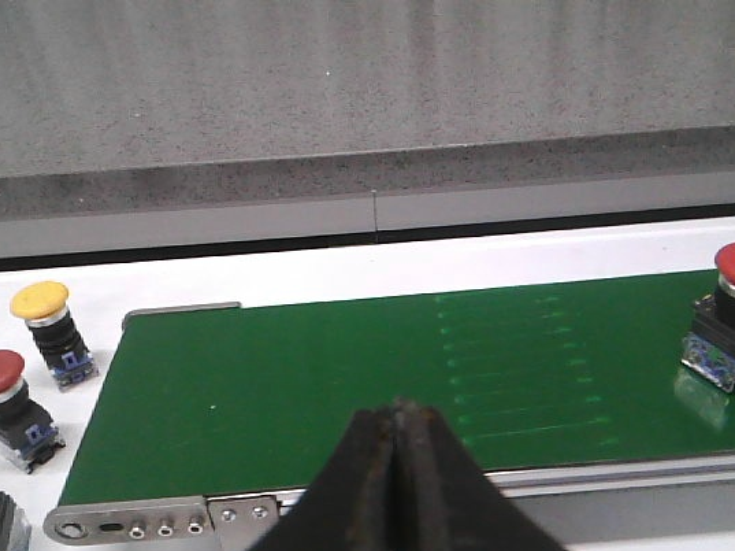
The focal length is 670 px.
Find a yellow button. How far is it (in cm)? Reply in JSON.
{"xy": [40, 300], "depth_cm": 46.1}
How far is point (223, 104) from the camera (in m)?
0.66
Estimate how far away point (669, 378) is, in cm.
38.0
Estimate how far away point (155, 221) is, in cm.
60.5
